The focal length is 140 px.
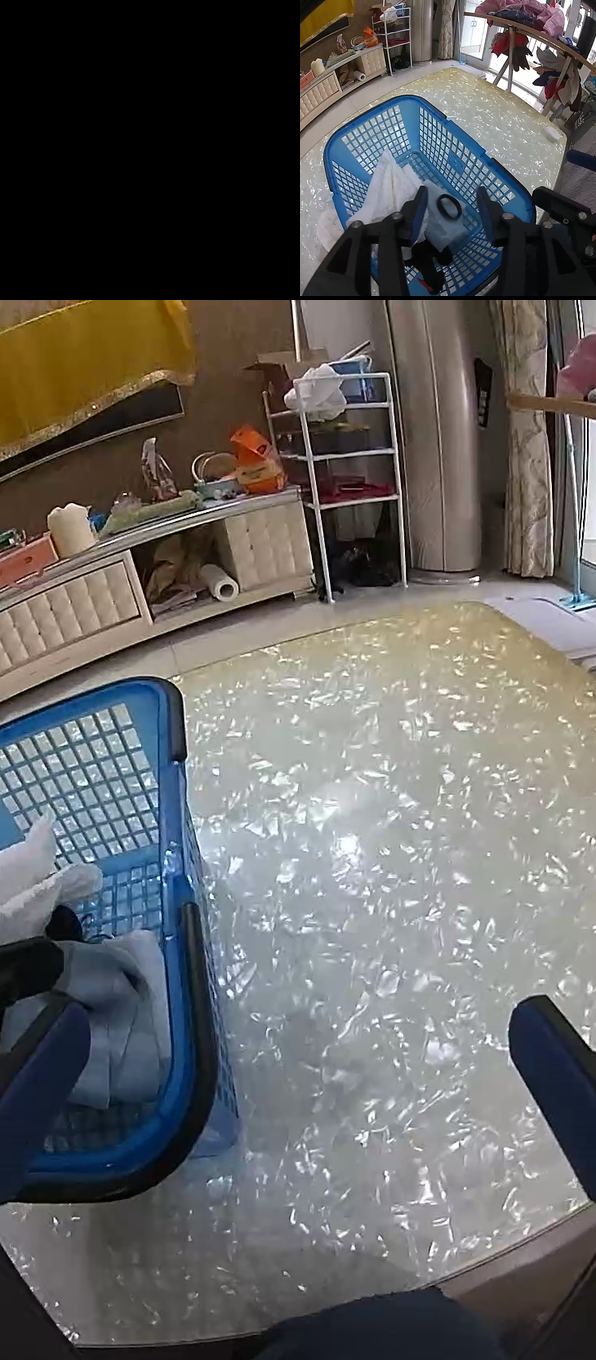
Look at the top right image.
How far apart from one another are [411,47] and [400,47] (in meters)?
0.20

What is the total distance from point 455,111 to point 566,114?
1610mm

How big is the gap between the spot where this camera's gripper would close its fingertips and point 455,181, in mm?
98

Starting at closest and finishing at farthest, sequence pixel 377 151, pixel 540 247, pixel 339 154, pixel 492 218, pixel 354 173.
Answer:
pixel 540 247 → pixel 492 218 → pixel 339 154 → pixel 354 173 → pixel 377 151

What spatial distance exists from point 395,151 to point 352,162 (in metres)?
0.09

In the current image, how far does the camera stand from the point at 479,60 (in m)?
1.60

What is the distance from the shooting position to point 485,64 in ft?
5.25

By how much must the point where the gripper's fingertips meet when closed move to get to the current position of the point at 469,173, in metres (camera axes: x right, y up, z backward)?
(0.026, 0.005, -0.052)

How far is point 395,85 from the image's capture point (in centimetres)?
123.2

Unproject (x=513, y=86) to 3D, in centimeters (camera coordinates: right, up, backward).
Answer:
(82.5, 79.1, -150.6)

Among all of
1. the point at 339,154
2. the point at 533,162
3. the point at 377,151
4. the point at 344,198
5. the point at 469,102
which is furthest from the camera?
the point at 469,102

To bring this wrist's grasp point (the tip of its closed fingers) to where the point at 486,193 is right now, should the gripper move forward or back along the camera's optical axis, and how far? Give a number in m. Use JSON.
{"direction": "back", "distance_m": 0.026}

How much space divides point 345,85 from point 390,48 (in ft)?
2.21

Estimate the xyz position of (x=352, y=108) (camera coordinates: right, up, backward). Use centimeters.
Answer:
(-86.4, 36.8, -101.8)

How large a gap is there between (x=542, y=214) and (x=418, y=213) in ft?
0.90

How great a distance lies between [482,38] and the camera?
1.91m

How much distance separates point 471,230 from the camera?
0.653ft

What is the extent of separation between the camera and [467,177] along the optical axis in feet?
0.62

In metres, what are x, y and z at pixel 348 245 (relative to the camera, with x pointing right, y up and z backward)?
(-0.056, -0.053, -0.047)

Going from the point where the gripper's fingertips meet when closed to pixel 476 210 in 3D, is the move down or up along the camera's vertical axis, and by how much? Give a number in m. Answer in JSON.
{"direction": "down", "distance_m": 0.064}

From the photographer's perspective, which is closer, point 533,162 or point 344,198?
point 344,198

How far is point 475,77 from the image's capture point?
522mm

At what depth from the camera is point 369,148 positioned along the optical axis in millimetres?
205

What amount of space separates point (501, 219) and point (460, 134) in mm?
111

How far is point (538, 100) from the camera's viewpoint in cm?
138.0

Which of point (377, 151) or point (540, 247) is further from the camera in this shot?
point (377, 151)
